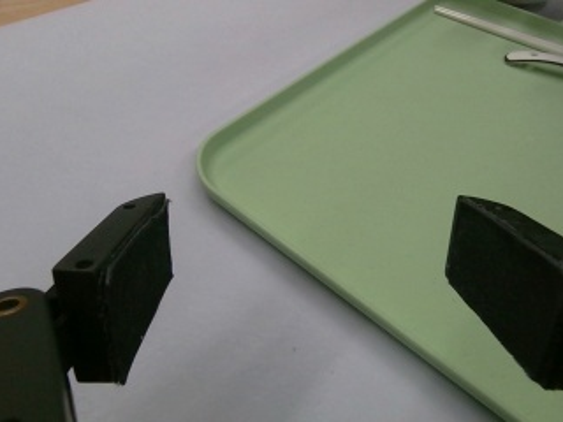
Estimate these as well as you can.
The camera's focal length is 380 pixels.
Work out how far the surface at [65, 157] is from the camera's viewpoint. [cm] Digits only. 22.3
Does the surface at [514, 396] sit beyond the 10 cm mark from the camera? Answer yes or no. yes
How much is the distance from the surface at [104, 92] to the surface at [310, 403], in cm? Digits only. 23.9
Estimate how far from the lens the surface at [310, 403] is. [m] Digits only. 0.154
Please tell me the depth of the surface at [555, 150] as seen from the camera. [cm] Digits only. 26.9
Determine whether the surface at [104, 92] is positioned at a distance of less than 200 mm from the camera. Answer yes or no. no
